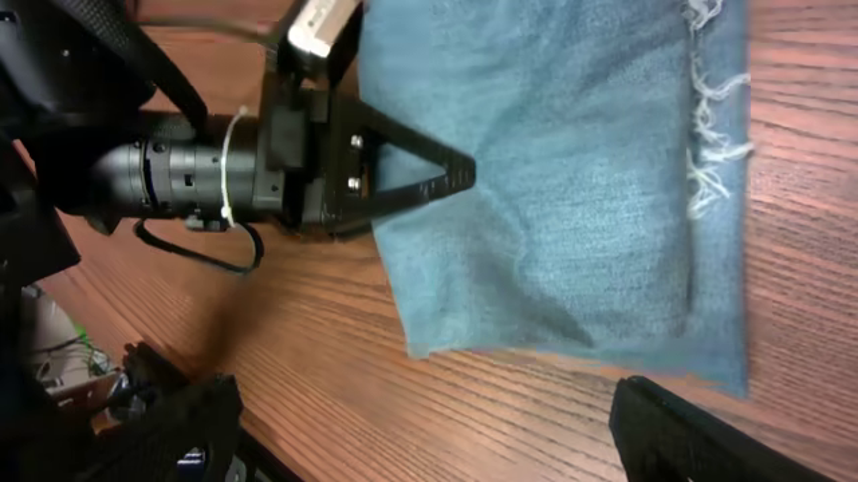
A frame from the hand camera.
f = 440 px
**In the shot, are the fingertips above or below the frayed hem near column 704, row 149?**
below

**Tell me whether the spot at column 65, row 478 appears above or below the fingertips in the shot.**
below

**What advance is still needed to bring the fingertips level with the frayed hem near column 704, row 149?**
around 13.4 cm

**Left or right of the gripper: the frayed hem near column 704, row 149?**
right

